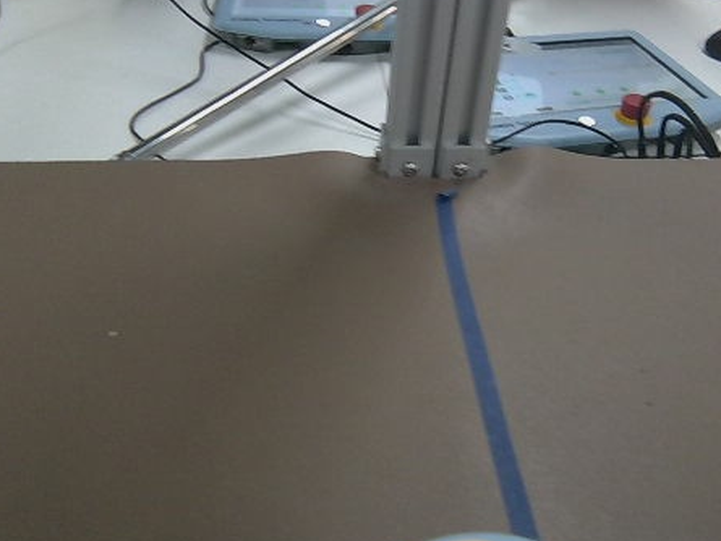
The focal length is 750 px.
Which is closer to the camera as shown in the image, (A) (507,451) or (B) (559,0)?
(A) (507,451)

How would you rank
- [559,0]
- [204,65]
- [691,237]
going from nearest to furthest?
[691,237]
[204,65]
[559,0]

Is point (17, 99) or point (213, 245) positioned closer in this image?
point (213, 245)

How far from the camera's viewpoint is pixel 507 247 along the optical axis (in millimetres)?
380

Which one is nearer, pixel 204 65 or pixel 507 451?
pixel 507 451

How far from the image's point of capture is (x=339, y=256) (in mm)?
368

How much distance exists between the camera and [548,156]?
45.0 cm

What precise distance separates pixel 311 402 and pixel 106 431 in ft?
0.248

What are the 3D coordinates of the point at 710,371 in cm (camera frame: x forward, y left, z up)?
(32.2, -15.4, -4.5)

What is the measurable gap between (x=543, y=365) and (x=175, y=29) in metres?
0.594

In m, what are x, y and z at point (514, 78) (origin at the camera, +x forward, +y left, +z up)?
(0.699, -0.146, 0.183)

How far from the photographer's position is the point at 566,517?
26.7cm

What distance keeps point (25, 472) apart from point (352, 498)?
0.374 ft

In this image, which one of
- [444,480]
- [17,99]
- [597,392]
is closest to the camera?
[444,480]

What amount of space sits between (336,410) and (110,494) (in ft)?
0.276

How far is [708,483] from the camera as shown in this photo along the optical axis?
0.280 meters

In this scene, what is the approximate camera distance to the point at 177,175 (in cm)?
41.2

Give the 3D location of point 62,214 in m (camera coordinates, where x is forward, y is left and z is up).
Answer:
(0.383, 0.146, 0.028)

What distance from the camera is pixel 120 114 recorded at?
0.639m

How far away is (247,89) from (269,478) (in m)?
0.417

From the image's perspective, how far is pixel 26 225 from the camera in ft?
1.232

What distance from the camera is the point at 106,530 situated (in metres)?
0.259

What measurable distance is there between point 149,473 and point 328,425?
0.214ft
